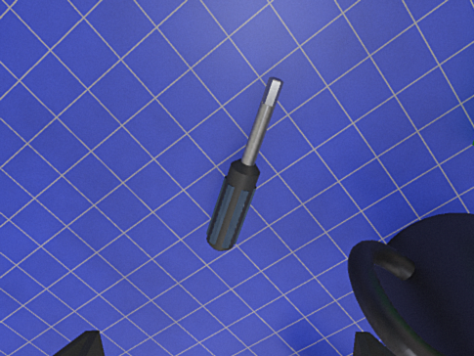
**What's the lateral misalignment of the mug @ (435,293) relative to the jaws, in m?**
Right 0.076 m

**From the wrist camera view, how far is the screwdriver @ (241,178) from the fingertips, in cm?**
7.9 cm

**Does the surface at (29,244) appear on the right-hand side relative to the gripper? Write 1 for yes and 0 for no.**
0

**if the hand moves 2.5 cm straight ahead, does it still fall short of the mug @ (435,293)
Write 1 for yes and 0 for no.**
1

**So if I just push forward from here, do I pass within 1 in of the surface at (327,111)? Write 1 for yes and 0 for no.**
0

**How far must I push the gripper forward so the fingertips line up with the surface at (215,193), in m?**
0.093 m

